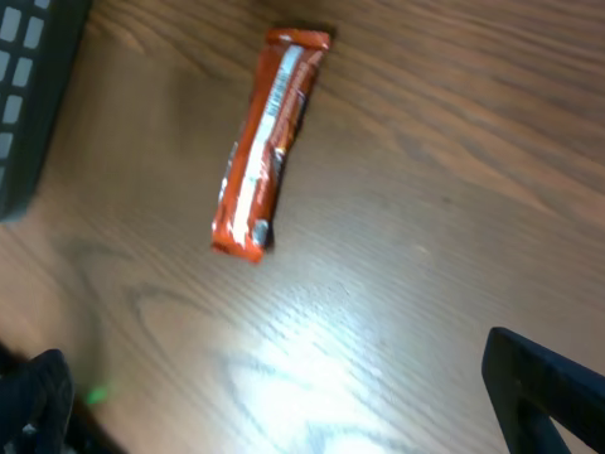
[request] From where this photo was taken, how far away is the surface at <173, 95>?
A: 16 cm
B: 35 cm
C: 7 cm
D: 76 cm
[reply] B
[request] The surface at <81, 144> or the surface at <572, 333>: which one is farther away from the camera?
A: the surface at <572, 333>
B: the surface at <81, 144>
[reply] B
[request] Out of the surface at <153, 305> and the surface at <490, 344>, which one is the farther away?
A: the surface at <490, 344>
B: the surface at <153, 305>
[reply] B
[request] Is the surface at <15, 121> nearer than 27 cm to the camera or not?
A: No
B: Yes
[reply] A
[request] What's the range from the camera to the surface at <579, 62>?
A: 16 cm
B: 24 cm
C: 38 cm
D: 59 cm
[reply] B
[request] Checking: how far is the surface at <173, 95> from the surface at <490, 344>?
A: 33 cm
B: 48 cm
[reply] A
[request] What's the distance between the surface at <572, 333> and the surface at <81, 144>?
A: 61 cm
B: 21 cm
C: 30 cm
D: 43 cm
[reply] D
